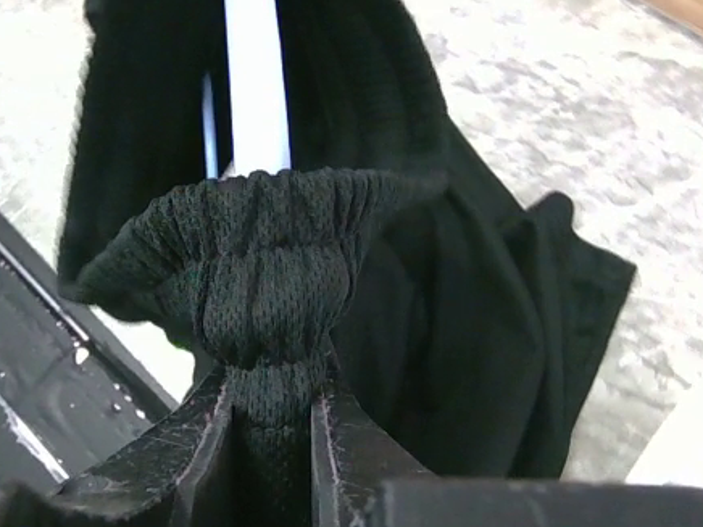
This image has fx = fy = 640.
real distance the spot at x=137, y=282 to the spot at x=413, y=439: 243 mm
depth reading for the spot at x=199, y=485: 73 mm
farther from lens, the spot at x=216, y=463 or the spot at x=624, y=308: the spot at x=624, y=308
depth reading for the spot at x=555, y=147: 383 mm
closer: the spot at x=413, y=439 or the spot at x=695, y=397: the spot at x=695, y=397
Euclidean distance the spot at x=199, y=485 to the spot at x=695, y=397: 245 mm
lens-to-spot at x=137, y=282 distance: 132 mm
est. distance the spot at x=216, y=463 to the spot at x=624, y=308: 318 mm
